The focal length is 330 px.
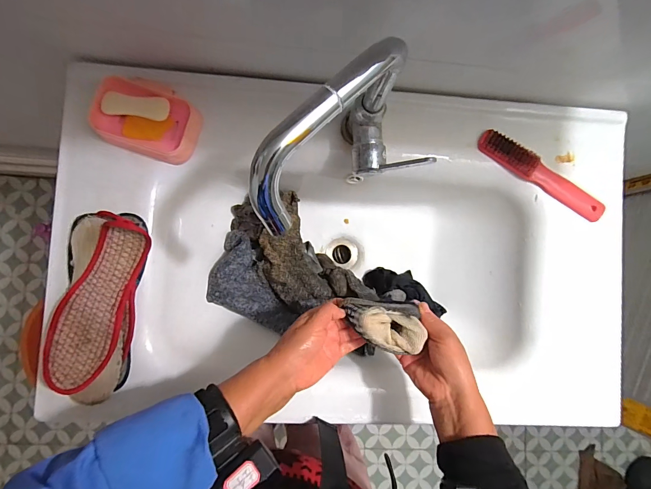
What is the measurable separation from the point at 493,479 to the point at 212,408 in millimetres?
268

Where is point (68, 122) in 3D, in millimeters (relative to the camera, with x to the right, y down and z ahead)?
(-351, -166, 456)

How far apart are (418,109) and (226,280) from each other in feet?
1.270

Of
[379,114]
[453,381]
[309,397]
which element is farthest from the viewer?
[309,397]

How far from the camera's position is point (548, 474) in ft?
3.944

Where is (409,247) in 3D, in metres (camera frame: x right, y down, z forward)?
(0.154, 0.006, 0.616)

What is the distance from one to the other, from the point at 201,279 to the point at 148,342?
0.114m

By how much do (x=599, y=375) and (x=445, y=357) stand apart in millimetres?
298

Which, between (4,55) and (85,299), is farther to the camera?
(4,55)

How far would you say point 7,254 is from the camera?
403 mm

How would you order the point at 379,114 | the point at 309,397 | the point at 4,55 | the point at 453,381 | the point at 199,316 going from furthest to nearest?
the point at 4,55
the point at 199,316
the point at 309,397
the point at 379,114
the point at 453,381

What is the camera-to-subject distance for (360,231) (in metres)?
0.611

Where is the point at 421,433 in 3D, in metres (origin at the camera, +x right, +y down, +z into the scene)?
(0.131, 0.257, 0.458)

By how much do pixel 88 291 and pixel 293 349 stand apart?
0.894 ft

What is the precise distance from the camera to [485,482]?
314mm

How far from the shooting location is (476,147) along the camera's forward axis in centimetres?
49.1

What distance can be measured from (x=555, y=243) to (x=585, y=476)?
1.252 meters

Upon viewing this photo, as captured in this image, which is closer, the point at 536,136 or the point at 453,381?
the point at 453,381

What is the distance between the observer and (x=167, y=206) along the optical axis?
1.578 feet

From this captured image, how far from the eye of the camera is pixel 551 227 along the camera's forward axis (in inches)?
19.36

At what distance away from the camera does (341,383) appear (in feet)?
1.538

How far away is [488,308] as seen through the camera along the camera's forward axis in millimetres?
545

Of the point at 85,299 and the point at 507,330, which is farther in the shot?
the point at 507,330
